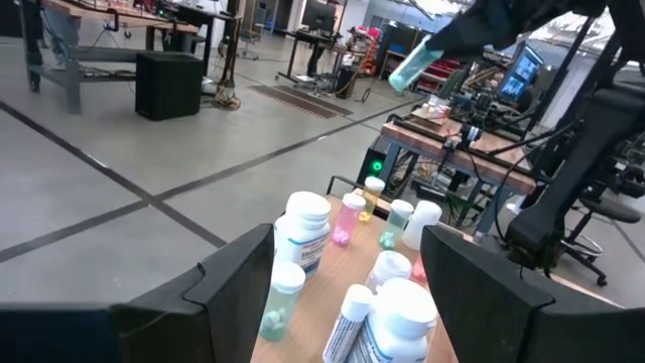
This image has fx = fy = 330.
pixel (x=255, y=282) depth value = 0.083 m
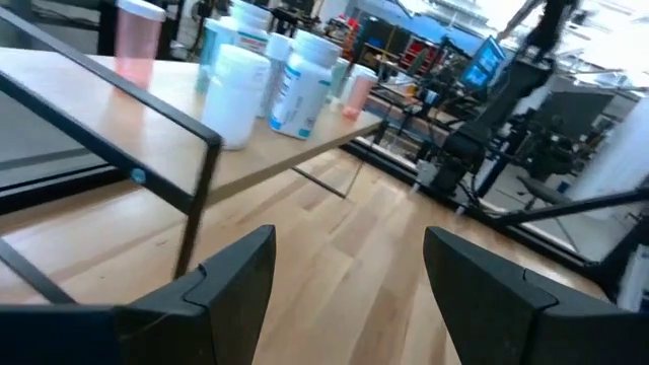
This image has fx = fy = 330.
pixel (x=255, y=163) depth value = 0.219 m
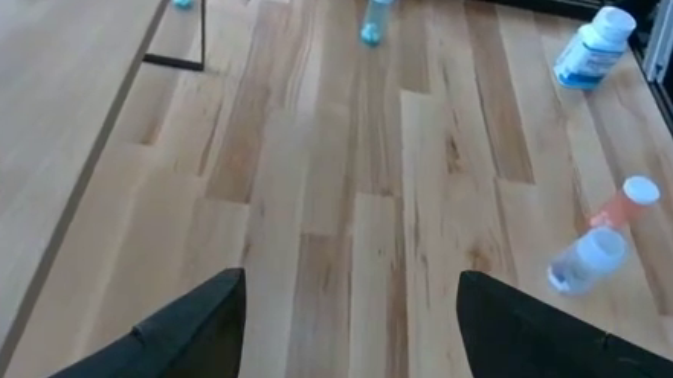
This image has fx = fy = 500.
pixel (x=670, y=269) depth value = 0.454 m
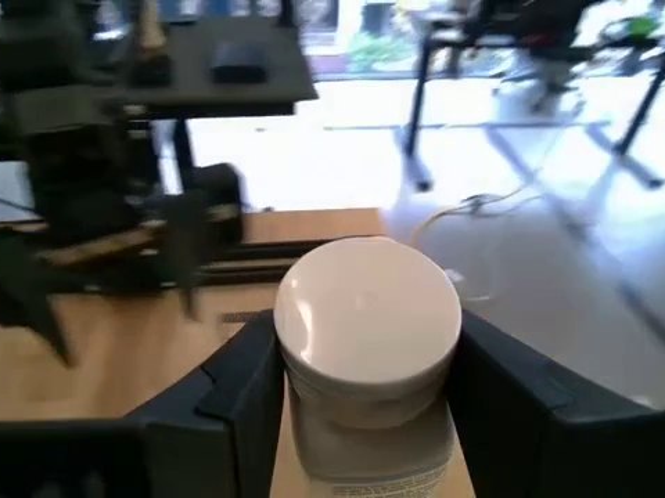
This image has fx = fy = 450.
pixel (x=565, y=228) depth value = 2.342 m
